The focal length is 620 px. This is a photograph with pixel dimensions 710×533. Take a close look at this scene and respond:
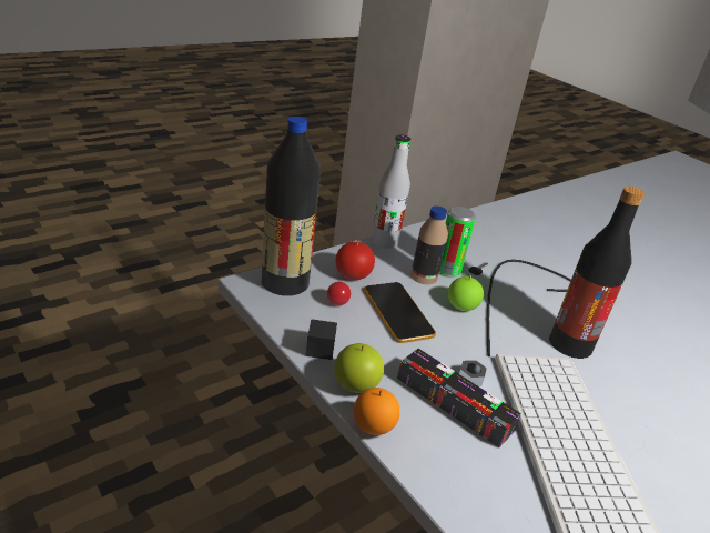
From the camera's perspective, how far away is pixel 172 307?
90.46 inches

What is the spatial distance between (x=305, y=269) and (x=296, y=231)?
0.087 meters

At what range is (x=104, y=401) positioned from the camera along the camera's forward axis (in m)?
1.881

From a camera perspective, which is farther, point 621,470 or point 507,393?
point 507,393

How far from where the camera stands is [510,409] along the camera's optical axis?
0.879 m

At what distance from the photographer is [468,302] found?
1096 mm

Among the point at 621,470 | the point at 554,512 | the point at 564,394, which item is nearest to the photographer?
the point at 554,512

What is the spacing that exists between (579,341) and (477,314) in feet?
0.596

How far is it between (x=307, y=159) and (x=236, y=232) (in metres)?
1.872

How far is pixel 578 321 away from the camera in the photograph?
3.342ft

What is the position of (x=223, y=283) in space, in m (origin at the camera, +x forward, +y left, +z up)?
(1.109, 0.236, -0.031)

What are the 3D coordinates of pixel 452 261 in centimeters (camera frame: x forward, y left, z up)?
(119.5, -18.8, 1.0)

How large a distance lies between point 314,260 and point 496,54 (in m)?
1.414

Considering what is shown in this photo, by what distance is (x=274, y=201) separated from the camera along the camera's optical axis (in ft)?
3.302

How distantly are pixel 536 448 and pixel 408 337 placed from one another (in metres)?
0.275

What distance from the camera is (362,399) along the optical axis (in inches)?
33.07

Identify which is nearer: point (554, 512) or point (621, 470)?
point (554, 512)

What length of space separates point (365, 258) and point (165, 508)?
95.3cm

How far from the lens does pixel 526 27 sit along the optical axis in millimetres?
2266

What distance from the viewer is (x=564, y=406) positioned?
927 mm

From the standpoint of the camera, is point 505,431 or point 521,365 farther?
point 521,365

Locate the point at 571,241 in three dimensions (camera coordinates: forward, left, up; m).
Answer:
(1.408, -0.495, 0.057)

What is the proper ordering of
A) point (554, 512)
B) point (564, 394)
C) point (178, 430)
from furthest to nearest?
point (178, 430) → point (564, 394) → point (554, 512)
